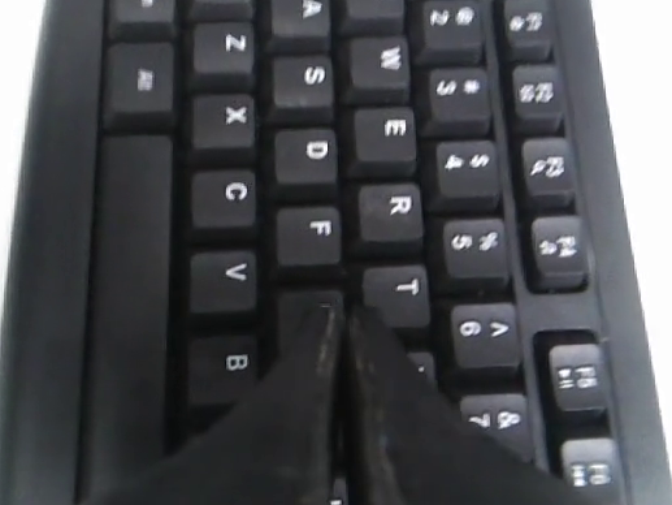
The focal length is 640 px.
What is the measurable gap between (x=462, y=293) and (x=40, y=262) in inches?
3.73

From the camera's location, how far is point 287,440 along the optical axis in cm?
7.2

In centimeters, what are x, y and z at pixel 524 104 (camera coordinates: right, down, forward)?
(4.5, -3.5, 15.2)

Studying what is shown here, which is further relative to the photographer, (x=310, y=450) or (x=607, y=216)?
(x=607, y=216)

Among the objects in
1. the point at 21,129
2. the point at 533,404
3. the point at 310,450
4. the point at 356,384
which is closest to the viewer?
the point at 310,450

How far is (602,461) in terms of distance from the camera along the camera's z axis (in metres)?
0.137

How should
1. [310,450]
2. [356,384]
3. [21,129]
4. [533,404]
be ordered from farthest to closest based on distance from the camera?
[21,129] → [533,404] → [356,384] → [310,450]

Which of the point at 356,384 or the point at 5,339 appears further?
the point at 5,339

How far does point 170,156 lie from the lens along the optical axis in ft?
0.483

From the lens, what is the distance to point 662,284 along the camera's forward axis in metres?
0.172

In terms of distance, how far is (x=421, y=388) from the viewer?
8.7 cm

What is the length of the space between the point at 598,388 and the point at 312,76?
0.095 m

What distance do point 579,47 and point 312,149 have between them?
73 mm

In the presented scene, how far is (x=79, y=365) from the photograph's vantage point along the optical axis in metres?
0.140

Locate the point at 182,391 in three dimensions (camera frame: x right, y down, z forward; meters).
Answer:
(-0.032, 0.029, 0.138)

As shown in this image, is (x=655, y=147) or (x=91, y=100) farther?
(x=655, y=147)

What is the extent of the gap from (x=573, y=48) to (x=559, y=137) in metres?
0.025

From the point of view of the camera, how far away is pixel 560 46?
0.159m

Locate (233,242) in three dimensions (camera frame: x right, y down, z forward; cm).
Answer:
(-2.3, -0.2, 14.5)

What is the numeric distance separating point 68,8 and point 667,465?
174 millimetres

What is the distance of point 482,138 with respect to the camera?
0.153 m

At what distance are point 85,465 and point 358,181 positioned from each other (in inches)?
3.28

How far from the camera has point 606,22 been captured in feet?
0.610
